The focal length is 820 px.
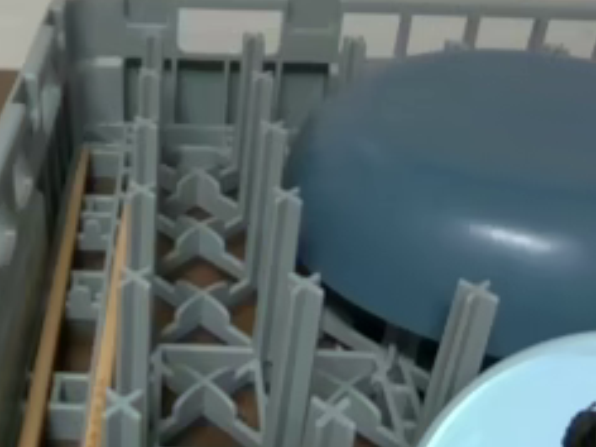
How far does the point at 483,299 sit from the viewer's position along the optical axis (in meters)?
0.263

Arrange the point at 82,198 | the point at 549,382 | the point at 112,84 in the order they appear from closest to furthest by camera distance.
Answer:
the point at 549,382
the point at 82,198
the point at 112,84

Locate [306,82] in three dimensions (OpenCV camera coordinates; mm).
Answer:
(3, -84, 495)

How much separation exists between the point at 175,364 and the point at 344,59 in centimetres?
22.2

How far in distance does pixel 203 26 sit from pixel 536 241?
0.872ft

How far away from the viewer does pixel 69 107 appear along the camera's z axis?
1.469 feet

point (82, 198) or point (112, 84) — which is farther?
point (112, 84)

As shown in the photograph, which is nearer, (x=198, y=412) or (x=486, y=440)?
(x=486, y=440)

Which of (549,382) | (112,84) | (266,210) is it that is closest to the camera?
(549,382)

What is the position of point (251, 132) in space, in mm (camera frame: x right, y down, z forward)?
(-25, -46, 420)

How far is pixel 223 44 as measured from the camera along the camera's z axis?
0.487 m

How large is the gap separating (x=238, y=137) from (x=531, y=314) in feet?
0.742

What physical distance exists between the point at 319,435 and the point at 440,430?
0.035m

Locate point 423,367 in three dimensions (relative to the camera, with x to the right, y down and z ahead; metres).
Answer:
(0.047, 0.056, 0.340)

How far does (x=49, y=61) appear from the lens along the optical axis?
38.9 cm

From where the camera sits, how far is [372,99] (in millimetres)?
361

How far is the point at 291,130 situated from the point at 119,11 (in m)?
0.125

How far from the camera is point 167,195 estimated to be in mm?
445

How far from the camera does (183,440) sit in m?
0.300

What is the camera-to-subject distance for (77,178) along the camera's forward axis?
43.1 cm

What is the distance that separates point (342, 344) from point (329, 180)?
0.237ft

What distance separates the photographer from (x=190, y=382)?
1.038 feet
